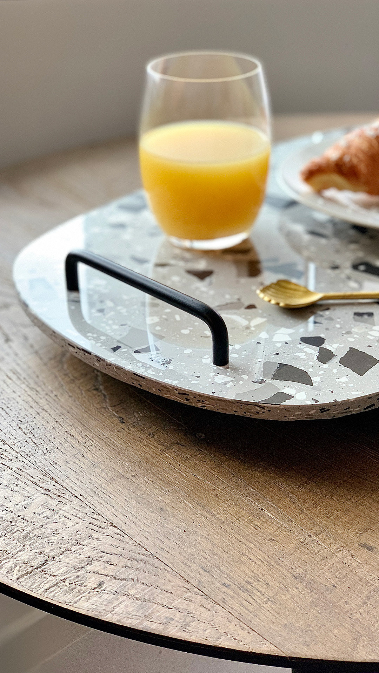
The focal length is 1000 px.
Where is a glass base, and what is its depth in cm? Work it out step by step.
Pixel: (210, 242)
Edges: (172, 244), (247, 237)
Span in pixels = √((247 − 172)² + (244 − 237)²) = 75 px
Physical span ≈ 4.5 cm
Distance = focal length × physical span ÷ span in pixels = 1000 × 4.5 ÷ 75 = 60.0 cm
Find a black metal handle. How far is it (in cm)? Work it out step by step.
Pixel: (157, 293)
Edges: (69, 253), (227, 335)
Span in pixels = √((227 − 69)² + (335 − 253)²) = 178 px
Physical span ≈ 8.8 cm
Distance = focal length × physical span ÷ span in pixels = 1000 × 8.8 ÷ 178 = 49.4 cm
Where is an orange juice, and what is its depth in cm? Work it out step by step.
Pixel: (204, 177)
Edges: (142, 174), (265, 179)
Span in pixels = √((265 − 142)² + (179 − 174)²) = 123 px
Physical span ≈ 7.2 cm
Distance = focal length × physical span ÷ span in pixels = 1000 × 7.2 ÷ 123 = 58.5 cm
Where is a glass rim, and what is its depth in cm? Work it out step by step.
Pixel: (204, 53)
Edges: (147, 68), (260, 65)
Span in pixels = √((260 − 147)² + (68 − 65)²) = 113 px
Physical span ≈ 6.6 cm
Distance = focal length × physical span ÷ span in pixels = 1000 × 6.6 ÷ 113 = 58.4 cm
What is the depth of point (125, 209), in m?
0.653
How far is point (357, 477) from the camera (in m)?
0.467
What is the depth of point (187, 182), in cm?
57.9
